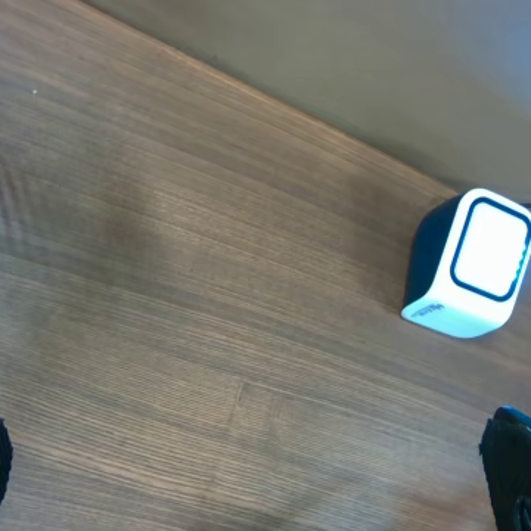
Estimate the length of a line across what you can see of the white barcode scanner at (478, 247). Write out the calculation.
Actual span ~ 13.8 cm
Edges: (429, 327), (509, 199)
Span in pixels = sqrt((509 - 429)**2 + (327 - 199)**2) = 151 px
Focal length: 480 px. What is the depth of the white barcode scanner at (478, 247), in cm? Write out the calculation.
Depth = focal length * actual span / span in pixels = 480 * 13.8 / 151 = 43.9 cm
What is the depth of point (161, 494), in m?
0.359
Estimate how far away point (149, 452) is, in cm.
36.5
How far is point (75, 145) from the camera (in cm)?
41.5
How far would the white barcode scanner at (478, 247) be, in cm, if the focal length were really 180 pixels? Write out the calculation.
Depth = focal length * actual span / span in pixels = 180 * 13.8 / 151 = 16.5 cm
